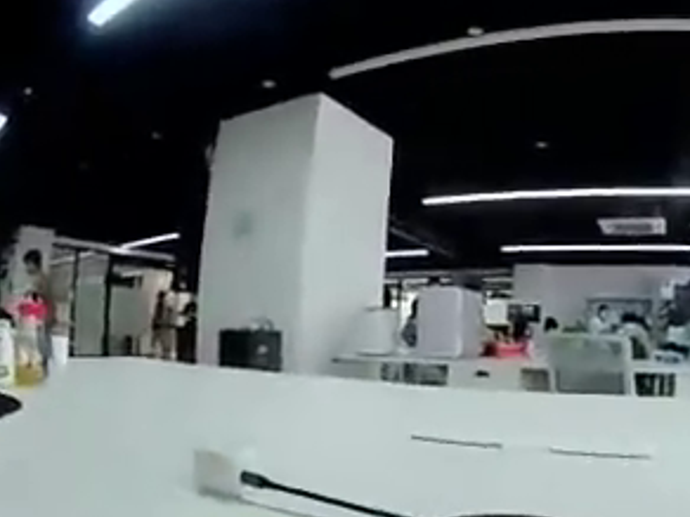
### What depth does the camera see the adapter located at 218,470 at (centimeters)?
35.5 cm

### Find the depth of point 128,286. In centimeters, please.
681.8 cm

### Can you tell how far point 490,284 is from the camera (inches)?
205.9 in

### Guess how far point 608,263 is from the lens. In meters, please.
4.964 m

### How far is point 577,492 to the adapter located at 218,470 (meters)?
0.291 m

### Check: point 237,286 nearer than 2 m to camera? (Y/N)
N

